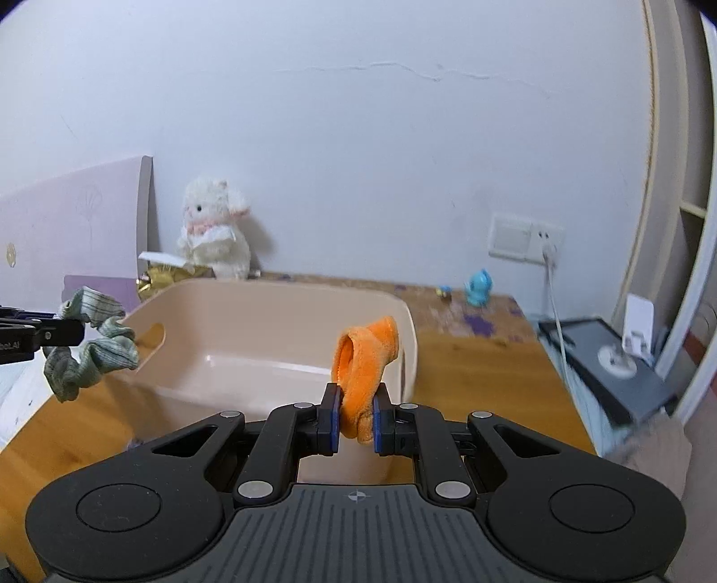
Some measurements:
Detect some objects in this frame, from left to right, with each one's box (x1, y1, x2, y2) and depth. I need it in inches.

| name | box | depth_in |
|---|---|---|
| beige plastic bin | [106, 279, 417, 484] | 16.8 |
| gold tissue pack | [136, 252, 214, 302] | 21.5 |
| white plush toy | [177, 178, 251, 279] | 22.6 |
| blue figurine | [465, 269, 492, 307] | 24.4 |
| white wall socket | [488, 215, 565, 264] | 25.0 |
| white charging cable | [543, 244, 569, 384] | 24.2 |

